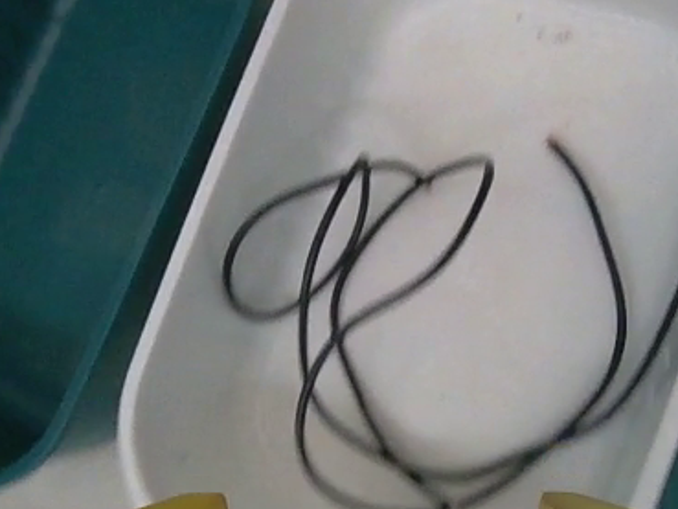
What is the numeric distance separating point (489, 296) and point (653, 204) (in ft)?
0.216

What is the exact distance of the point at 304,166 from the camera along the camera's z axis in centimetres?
28.9

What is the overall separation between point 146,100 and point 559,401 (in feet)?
0.734

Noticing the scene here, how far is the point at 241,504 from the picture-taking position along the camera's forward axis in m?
0.260

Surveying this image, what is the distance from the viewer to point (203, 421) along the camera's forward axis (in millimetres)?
270

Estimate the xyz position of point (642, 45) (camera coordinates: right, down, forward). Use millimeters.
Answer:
(111, -76, 259)

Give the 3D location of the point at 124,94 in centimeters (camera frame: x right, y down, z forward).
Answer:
(-9.9, -7.4, 34.2)

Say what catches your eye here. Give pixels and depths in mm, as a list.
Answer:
- white tray (526,52): 275 mm

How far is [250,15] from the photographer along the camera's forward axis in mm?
251

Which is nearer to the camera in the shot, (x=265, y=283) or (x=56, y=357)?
(x=265, y=283)

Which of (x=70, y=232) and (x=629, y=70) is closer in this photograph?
(x=629, y=70)

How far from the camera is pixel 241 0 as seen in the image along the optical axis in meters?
0.250

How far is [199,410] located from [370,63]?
151 millimetres

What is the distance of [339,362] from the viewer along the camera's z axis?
0.280 m

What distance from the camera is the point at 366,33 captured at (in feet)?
0.945

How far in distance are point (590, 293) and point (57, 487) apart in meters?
0.241

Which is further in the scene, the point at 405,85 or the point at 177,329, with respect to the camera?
the point at 405,85

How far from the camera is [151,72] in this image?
0.338 m
